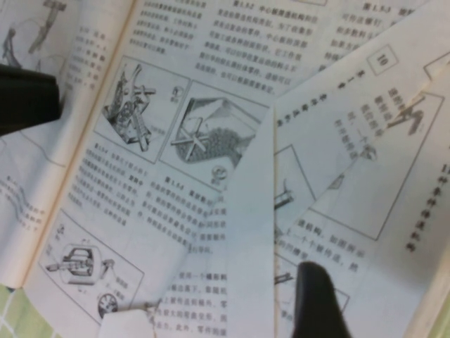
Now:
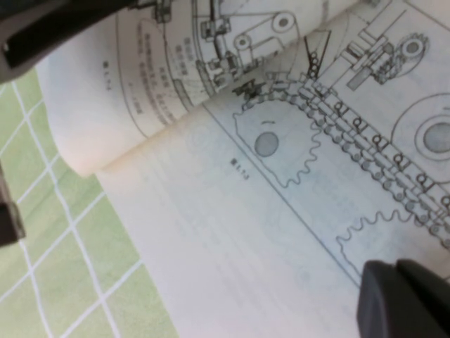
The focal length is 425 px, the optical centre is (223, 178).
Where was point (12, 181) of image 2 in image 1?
out of view
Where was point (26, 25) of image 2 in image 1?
out of view
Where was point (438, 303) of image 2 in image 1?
on the gripper
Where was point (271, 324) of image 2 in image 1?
out of view
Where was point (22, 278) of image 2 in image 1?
out of view
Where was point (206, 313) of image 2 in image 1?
out of view
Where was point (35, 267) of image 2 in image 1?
out of view
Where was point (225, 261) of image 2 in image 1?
out of view
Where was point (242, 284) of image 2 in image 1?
out of view
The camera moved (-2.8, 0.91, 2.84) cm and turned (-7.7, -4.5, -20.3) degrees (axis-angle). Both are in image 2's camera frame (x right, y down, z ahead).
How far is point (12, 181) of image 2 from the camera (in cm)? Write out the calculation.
In image 1: out of view, so can't triangulate
Depth ≈ 27.8 cm
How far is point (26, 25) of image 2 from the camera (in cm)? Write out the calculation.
In image 1: out of view, so can't triangulate
Depth ≈ 12.2 cm
